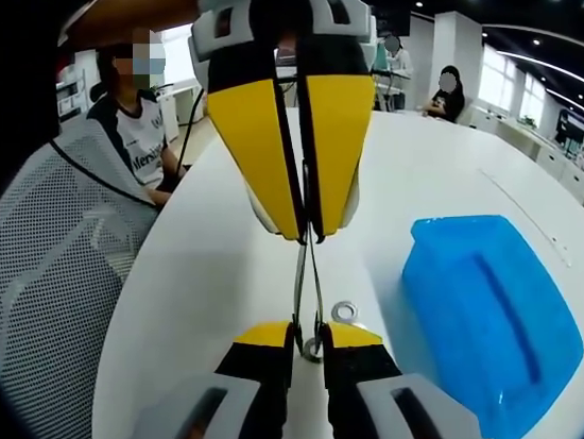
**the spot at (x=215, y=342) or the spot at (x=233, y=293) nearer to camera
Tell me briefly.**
Looks like the spot at (x=215, y=342).

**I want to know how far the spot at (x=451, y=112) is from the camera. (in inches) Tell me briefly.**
63.2 inches, roughly.

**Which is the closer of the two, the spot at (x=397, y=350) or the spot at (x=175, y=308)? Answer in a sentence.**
The spot at (x=397, y=350) is closest.

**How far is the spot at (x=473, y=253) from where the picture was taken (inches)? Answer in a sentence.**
The camera is 6.7 inches from the spot at (x=473, y=253).

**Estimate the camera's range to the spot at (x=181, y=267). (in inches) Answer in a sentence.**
I'd say 7.3 inches.

